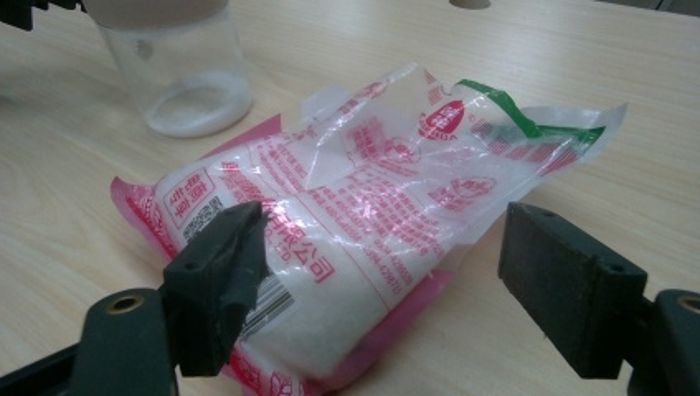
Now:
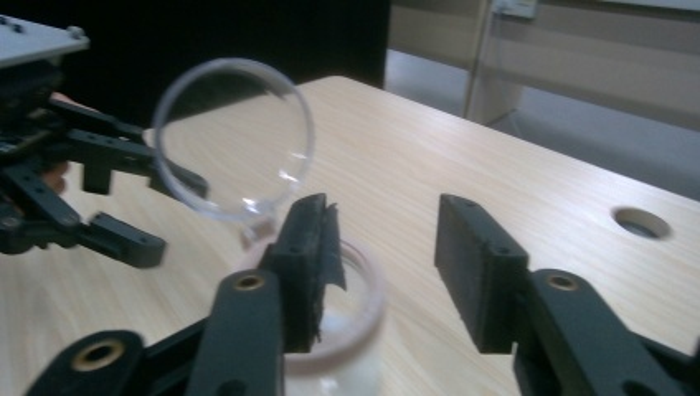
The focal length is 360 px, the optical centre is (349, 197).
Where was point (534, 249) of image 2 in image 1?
[390, 27]
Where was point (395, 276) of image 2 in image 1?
[273, 54]
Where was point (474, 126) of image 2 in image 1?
out of view
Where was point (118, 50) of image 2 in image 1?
out of view
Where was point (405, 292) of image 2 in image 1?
[282, 62]
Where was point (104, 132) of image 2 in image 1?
out of view
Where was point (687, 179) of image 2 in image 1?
hidden
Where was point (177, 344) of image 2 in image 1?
on the gripper
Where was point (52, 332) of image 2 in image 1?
out of view
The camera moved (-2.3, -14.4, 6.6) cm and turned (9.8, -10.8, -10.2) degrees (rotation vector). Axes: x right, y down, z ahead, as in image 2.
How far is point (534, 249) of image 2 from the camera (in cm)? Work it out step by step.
In image 1: (390, 27)
Lens distortion: small
Corrected for the turn = (390, 27) rotated by (-9.8, 10.8, 10.2) degrees = (480, 107)
Disparity in y = 107 - 249 = -142 px
Pixels from centre = 107 - 197 = -90 px
Depth = (focal length · move down - pixels from centre · move ahead) / disparity = (360 · (-14.4) - (-90) · 6.6) / (-142) = (-5184 - (-594)) / (-142) = -4590 / (-142) = 32.3 cm
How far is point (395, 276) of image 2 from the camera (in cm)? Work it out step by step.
In image 1: (273, 54)
Lens distortion: small
Corrected for the turn = (273, 54) rotated by (-9.8, 10.8, 10.2) degrees = (363, 118)
Disparity in y = 118 - 276 = -158 px
Pixels from centre = 118 - 197 = -79 px
Depth = (focal length · move down - pixels from centre · move ahead) / disparity = (360 · (-14.4) - (-79) · 6.6) / (-158) = (-5184 - (-521.4)) / (-158) = -4662.6 / (-158) = 29.5 cm
